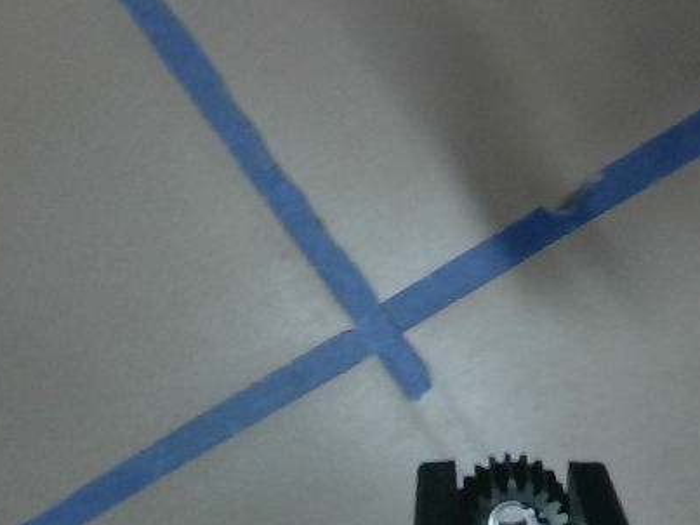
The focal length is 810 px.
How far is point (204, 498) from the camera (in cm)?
23.5
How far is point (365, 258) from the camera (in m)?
0.212
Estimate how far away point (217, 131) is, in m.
0.204
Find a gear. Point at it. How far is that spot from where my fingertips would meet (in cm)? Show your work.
Where the fingertips would meet: pixel (511, 516), depth ~ 16.0 cm
Gear: pixel (515, 505), depth ~ 14.9 cm
Ahead = object depth - fingertip depth = 14.9 - 16.0 = -1.1 cm
Right of the fingertips ~ 0.0 cm
Down from the fingertips ~ -0.6 cm
Distance = sqrt(ahead**2 + right**2 + down**2) = sqrt((-1.1)**2 + 0.0**2 + (-0.6)**2) = 1.3 cm
